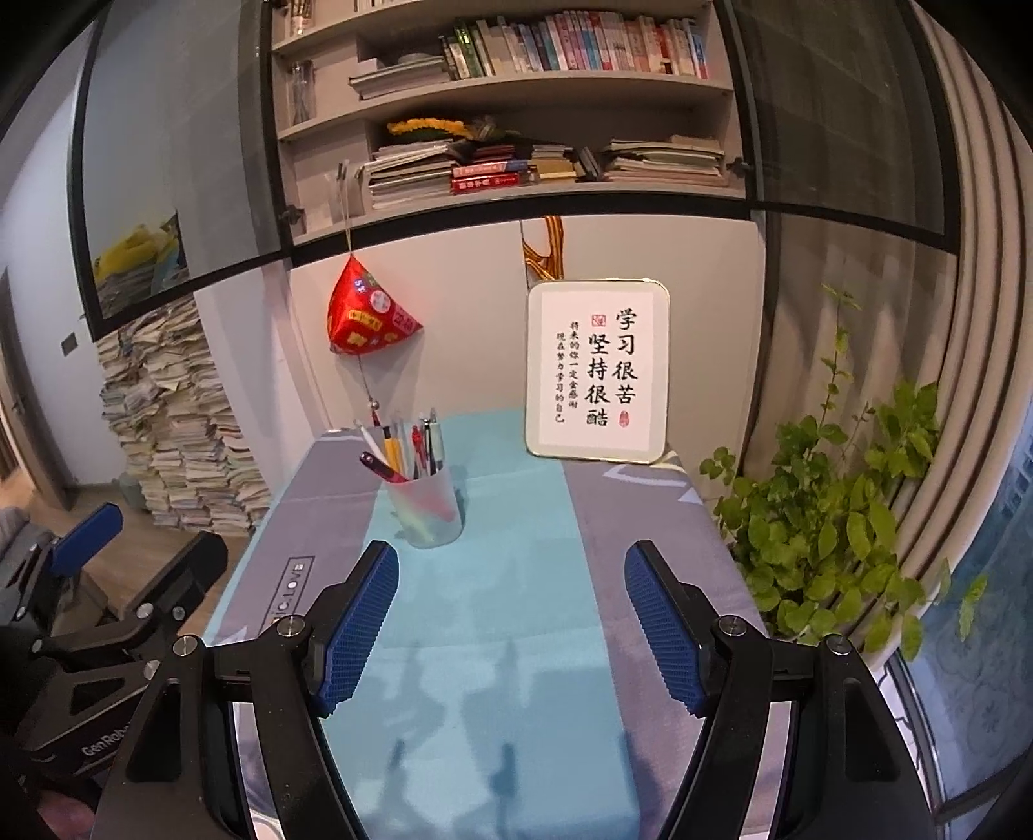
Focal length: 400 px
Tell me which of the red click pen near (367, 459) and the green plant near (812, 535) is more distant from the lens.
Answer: the green plant
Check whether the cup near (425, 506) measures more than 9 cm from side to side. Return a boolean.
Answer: false
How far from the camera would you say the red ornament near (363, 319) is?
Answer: 66.5 cm
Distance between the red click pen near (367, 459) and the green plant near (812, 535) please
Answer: 66.7 cm
